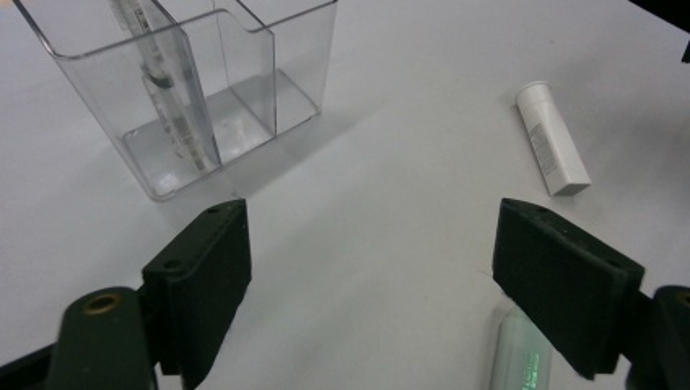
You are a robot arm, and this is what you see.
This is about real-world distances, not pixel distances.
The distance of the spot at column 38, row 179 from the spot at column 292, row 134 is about 0.15 m.
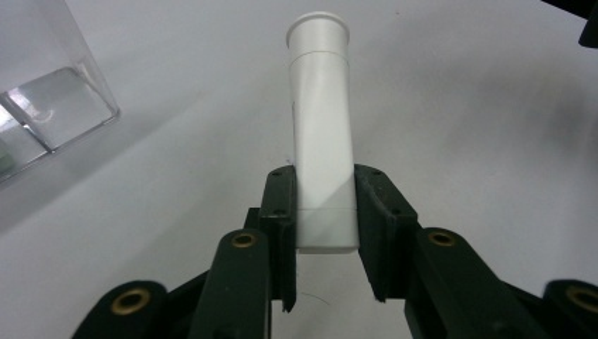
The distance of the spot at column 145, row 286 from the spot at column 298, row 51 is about 0.08 m.
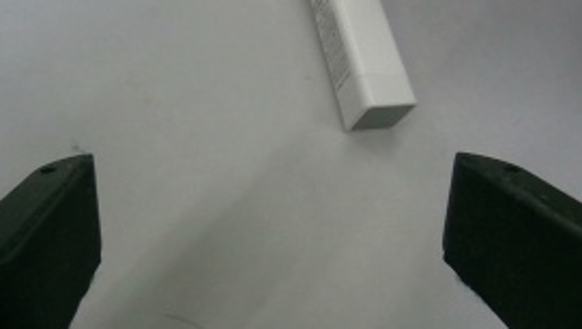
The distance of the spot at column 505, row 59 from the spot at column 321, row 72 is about 0.09 m.
